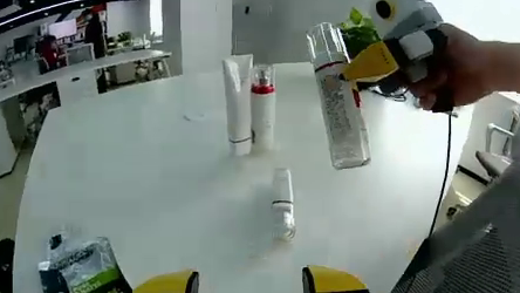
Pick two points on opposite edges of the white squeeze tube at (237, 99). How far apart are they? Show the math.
Actual size ≈ 18.1 cm
Opposite edges: (237, 55), (237, 155)
Apparent size = 155 - 55 = 100 px
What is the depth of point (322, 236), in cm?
29.4
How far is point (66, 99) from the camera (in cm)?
176.3
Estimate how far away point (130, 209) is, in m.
0.334
